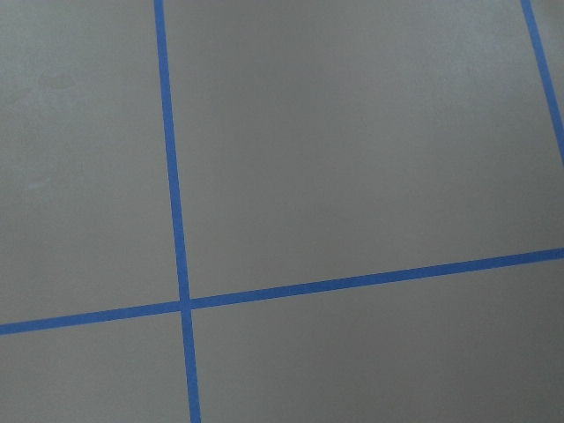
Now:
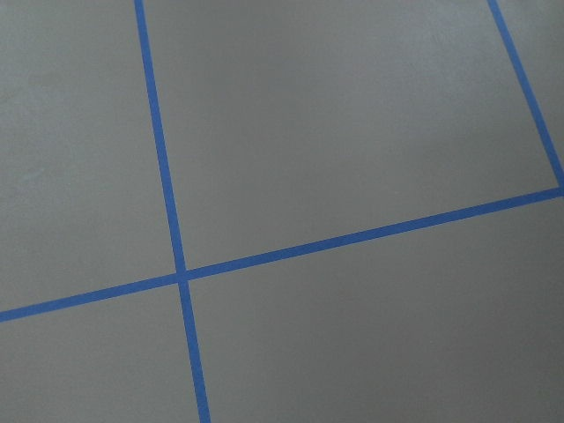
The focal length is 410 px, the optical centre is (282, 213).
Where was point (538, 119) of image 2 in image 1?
out of view
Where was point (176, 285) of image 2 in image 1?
[179, 313]
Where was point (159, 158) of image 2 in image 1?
[170, 177]
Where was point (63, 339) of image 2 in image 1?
[61, 358]
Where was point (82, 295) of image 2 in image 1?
[83, 315]
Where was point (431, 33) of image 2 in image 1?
[467, 65]
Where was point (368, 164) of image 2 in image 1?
[387, 203]
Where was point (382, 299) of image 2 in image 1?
[388, 346]
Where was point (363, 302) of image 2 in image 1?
[368, 348]
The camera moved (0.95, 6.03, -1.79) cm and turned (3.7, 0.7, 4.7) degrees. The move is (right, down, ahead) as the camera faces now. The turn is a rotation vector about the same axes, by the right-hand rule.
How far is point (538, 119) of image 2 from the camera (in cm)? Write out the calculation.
Match in image 1: out of view, so can't triangulate
Depth by eye ~ 43.5 cm
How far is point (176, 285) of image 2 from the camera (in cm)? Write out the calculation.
Match in image 1: (179, 313)
Lens distortion: small
Corrected for the turn = (179, 313) rotated by (-3.7, -0.7, -4.7) degrees = (182, 350)
Parallax in y = 350 - 285 = 65 px
Pixels from centre = 350 - 213 = 137 px
Depth = (focal length * move down - pixels from centre * move ahead) / parallax = (410 * 6.03 - 137 * (-1.79)) / 65 = (2472.3 - (-245.23)) / 65 = 2717.53 / 65 = 41.8 cm
